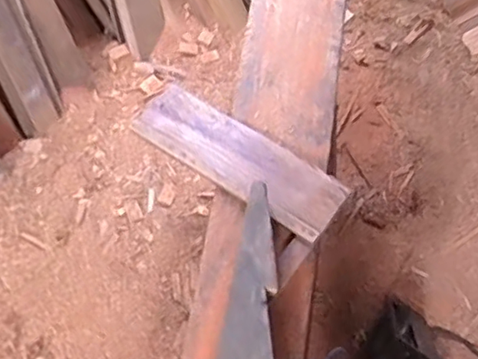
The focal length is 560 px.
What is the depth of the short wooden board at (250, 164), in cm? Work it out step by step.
Endpoints: (148, 101), (332, 218)
Actual size ≈ 36.6 cm
Apparent size = √((332 − 148)² + (218 − 101)²) = 218 px
Depth = focal length × actual size / apparent size = 560 × 36.6 / 218 = 94.0 cm
